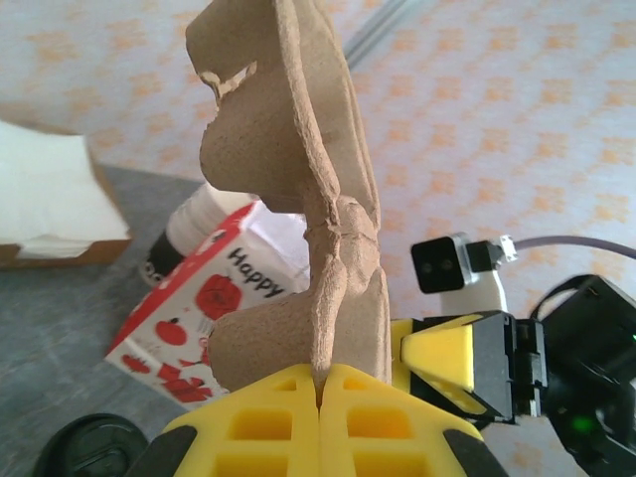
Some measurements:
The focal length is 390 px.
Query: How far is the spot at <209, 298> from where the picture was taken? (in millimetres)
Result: 403 mm
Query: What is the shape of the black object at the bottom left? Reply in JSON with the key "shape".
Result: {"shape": "round"}
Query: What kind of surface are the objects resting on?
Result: A dark grey surface
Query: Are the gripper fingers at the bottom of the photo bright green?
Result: No, they're yellow.
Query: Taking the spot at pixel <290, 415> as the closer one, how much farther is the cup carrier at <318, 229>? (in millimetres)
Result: 39 mm
